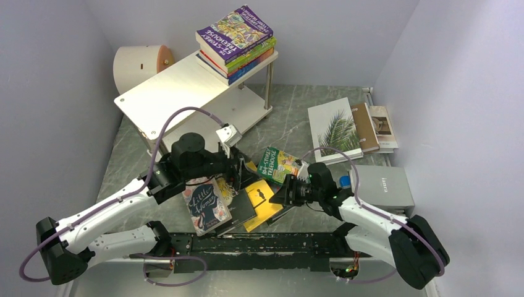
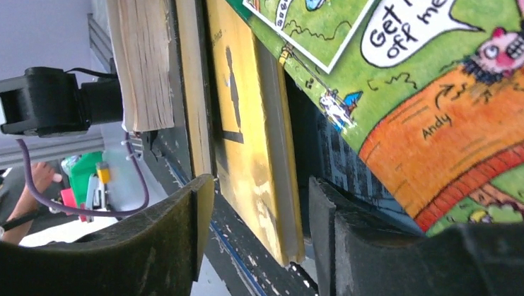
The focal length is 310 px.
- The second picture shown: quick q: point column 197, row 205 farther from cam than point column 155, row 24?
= Nope
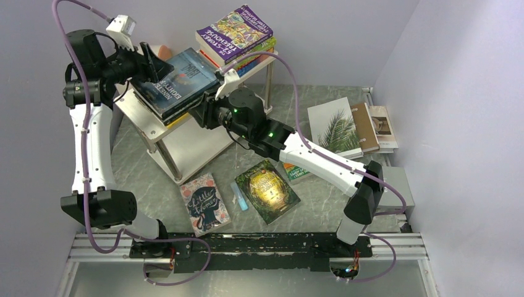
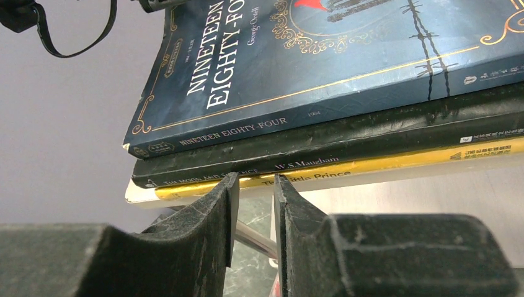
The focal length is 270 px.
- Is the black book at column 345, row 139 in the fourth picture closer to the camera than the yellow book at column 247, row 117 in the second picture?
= Yep
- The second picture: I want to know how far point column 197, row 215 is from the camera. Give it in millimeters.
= 100
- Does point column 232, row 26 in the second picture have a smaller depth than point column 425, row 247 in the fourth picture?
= Nope
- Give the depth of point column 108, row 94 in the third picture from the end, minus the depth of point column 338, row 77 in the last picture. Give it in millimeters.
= 323
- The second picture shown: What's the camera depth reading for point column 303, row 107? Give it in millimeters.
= 145
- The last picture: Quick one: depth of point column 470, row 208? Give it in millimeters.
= 349
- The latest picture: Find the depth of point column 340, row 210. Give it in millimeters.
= 426
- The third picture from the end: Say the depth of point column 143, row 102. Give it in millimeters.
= 271
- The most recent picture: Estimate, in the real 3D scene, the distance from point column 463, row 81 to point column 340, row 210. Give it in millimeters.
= 355
